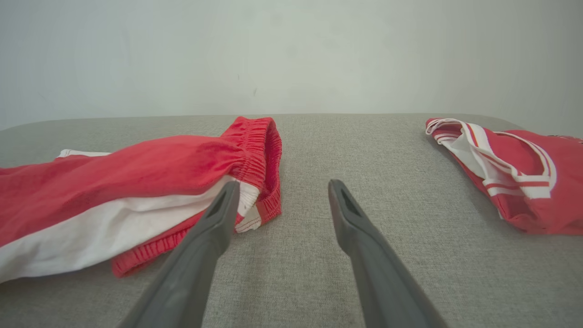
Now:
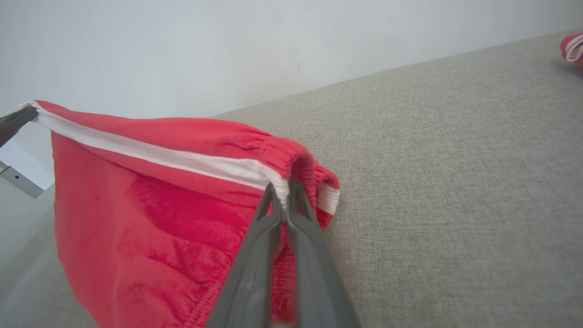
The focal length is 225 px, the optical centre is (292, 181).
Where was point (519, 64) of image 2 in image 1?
[402, 130]
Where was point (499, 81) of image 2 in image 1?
[386, 138]
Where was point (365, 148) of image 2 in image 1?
[291, 166]
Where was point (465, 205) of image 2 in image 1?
hidden
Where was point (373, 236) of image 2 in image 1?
[284, 222]
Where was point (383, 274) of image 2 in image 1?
[285, 245]
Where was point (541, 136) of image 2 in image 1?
[396, 176]
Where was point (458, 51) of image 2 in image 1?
[377, 110]
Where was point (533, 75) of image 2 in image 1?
[406, 139]
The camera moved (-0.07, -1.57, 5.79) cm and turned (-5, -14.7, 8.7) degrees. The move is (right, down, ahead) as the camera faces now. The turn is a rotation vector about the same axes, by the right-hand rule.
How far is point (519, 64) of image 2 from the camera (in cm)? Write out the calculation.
Same point in image 1: (402, 130)
Lens distortion: too large to triangulate
Estimated depth ≈ 20.3 cm
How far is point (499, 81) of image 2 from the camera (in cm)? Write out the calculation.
Same point in image 1: (386, 138)
Lens distortion: too large to triangulate
Estimated depth ≈ 19.1 cm
